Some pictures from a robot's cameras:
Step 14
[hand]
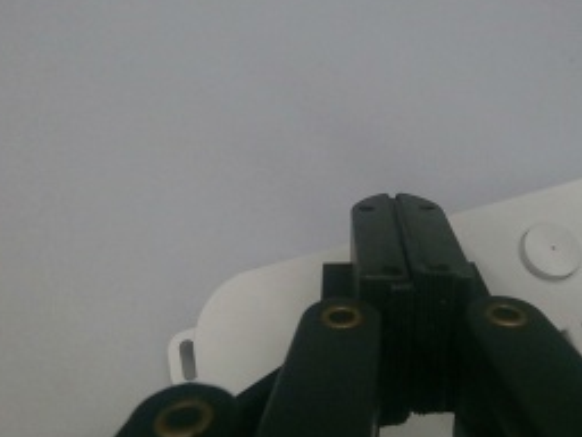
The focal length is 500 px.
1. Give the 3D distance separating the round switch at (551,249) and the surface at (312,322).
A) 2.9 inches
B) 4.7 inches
A) 2.9 inches
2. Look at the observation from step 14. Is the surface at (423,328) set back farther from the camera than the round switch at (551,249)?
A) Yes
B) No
B) No
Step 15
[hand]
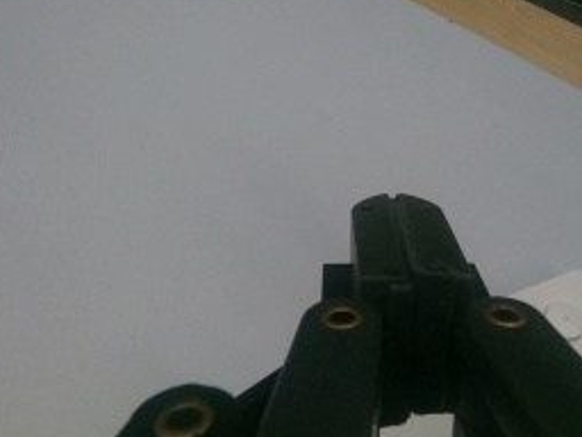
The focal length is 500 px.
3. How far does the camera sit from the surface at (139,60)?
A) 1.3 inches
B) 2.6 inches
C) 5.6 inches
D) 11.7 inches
D) 11.7 inches
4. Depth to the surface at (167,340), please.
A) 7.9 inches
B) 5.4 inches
A) 7.9 inches
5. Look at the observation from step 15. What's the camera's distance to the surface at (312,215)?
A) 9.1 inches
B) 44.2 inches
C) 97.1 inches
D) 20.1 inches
A) 9.1 inches
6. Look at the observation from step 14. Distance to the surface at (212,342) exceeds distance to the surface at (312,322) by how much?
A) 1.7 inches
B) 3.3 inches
A) 1.7 inches
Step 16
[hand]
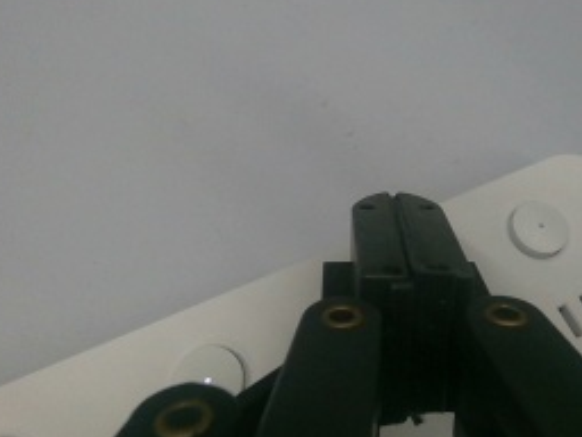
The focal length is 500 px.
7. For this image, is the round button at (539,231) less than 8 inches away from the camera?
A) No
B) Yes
B) Yes
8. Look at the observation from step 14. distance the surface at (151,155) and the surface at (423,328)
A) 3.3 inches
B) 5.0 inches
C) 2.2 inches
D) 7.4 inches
B) 5.0 inches
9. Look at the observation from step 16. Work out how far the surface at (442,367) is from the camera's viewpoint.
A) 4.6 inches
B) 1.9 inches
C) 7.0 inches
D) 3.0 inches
D) 3.0 inches
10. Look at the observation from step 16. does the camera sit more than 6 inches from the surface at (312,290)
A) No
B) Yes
A) No
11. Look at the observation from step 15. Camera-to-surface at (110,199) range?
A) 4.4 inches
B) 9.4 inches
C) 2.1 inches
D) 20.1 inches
B) 9.4 inches
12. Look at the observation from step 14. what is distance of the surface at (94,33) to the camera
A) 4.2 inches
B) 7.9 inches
B) 7.9 inches
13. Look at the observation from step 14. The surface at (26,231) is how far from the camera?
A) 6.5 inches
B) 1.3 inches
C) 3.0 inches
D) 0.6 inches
A) 6.5 inches
